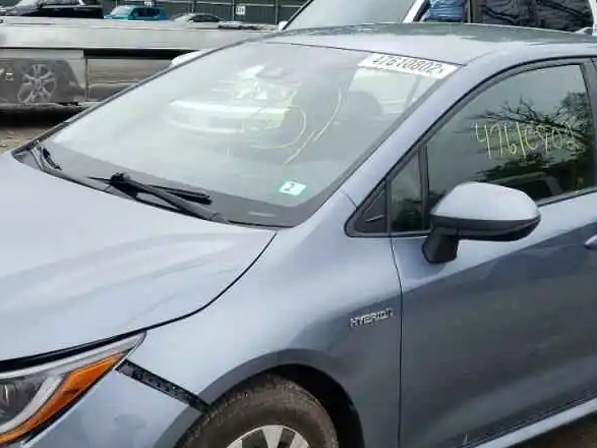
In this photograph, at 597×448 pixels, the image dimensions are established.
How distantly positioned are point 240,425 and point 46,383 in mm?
530

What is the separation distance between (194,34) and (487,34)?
944cm

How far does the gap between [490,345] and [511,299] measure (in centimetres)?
17

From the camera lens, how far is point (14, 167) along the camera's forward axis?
12.1 ft

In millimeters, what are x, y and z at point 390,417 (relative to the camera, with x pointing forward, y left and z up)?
(3059, -274, -580)

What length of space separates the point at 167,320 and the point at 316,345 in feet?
1.46

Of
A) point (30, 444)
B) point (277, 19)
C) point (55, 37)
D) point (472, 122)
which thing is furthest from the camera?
point (277, 19)

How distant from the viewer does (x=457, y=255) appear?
10.5 ft

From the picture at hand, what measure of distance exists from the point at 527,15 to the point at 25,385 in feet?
27.4

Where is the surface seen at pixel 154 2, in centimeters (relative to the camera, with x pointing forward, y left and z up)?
(3543, 486, 739)

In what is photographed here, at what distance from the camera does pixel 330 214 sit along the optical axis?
9.88 ft

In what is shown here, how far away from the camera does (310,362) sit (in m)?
2.79

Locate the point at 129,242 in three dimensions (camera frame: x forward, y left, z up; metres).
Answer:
(2.87, 0.47, -0.05)

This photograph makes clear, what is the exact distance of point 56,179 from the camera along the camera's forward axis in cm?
346

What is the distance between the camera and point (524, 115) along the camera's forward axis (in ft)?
11.9

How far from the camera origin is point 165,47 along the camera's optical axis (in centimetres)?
1276

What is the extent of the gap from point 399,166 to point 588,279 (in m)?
0.92

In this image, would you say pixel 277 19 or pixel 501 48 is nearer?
pixel 501 48

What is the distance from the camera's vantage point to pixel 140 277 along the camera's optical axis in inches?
106

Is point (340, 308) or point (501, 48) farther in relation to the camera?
point (501, 48)

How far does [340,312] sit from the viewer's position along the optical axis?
2.87 meters

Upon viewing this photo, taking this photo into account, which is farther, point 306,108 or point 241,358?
point 306,108

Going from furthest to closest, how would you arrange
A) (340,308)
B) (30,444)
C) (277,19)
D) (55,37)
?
1. (277,19)
2. (55,37)
3. (340,308)
4. (30,444)
